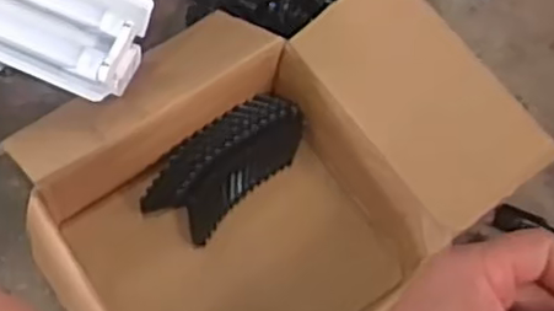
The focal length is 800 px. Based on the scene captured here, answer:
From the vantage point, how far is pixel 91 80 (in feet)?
2.430

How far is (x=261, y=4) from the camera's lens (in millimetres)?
992

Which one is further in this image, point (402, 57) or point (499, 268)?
point (402, 57)

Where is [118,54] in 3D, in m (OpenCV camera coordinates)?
(-0.151, -0.097, 0.751)

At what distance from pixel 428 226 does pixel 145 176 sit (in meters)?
0.308

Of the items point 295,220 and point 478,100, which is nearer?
point 478,100

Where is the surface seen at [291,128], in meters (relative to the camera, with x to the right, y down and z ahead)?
(0.016, -0.031, 0.928)

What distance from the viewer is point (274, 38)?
849 millimetres

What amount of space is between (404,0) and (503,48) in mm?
274

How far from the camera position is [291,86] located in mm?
899

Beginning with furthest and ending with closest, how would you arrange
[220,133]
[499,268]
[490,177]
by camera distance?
[220,133] → [490,177] → [499,268]

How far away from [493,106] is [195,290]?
36.2cm

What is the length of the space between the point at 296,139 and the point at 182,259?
7.66 inches

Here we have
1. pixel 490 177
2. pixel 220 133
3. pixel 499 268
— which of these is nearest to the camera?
pixel 499 268

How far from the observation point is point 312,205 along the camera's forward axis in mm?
924

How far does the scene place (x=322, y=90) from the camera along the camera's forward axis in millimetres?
834

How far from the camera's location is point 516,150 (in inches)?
31.76

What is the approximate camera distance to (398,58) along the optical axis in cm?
82.6

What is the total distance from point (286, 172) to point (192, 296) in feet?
0.589

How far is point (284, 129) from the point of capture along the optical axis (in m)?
0.916

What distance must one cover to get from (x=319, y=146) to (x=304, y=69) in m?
0.119

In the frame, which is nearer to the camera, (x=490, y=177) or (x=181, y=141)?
(x=490, y=177)

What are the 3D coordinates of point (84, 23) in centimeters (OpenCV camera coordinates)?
(-18.7, -12.8, 75.7)
